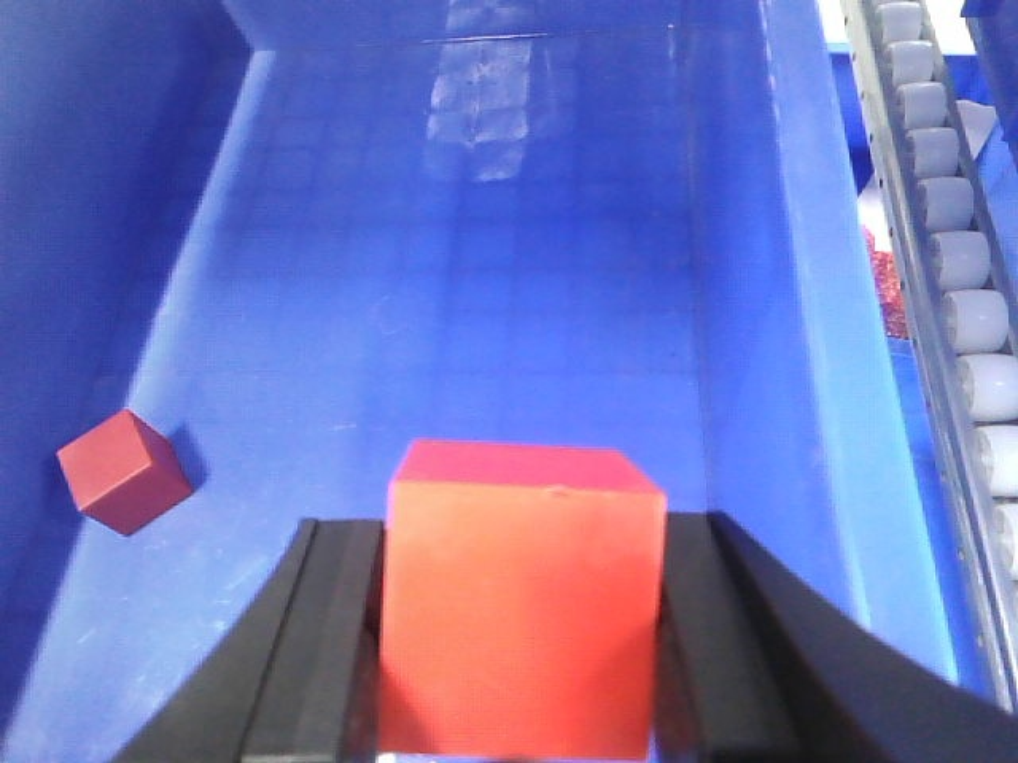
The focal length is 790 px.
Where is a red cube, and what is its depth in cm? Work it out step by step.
Pixel: (121, 468)
Endpoints: (77, 503), (170, 444)
Span in pixels = √((170 − 77)² + (503 − 444)²) = 110 px
Real span ≈ 4.8 cm
Depth = focal length × real span / span in pixels = 790 × 4.8 / 110 = 34.5 cm
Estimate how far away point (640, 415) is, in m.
0.367
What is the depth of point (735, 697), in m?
0.079
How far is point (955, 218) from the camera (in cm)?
41.8
